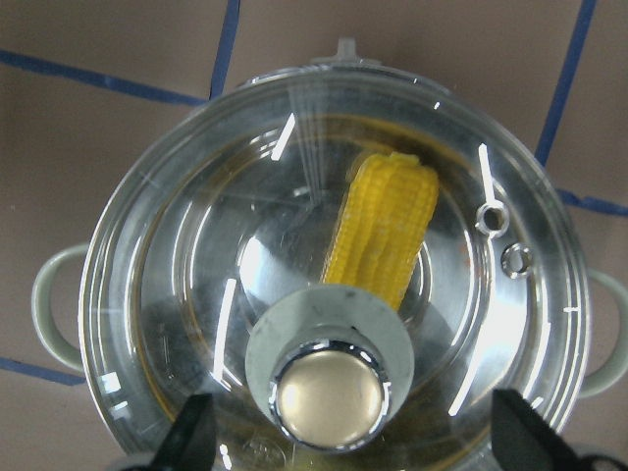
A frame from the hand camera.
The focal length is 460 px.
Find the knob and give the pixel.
329,398
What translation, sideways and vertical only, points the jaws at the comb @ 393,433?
Not in this picture
